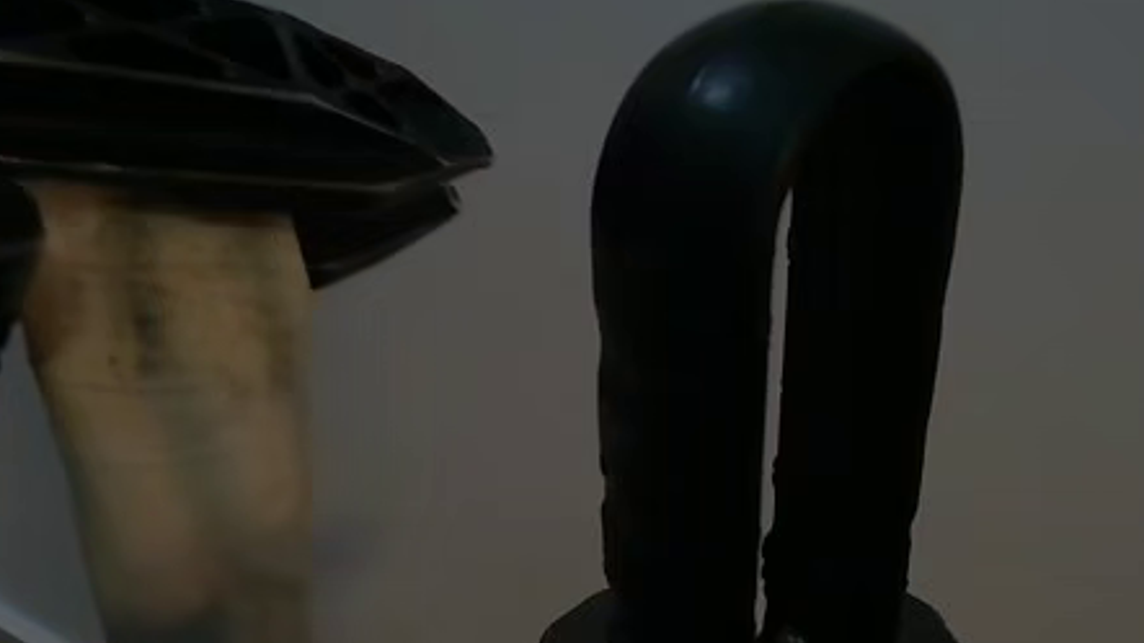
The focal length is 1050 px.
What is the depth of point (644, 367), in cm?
6.3
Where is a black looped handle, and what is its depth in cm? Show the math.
Position in the image: (853, 151)
Endpoints: (599, 316), (935, 359)
Span in the image = sqrt((935 - 599)^2 + (359 - 316)^2) = 339 px
True span ≈ 2.3 cm
Distance from the camera = focal length * true span / span in the image = 1050 * 2.3 / 339 = 7.1 cm
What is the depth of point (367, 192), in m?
0.137
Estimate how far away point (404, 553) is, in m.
0.471
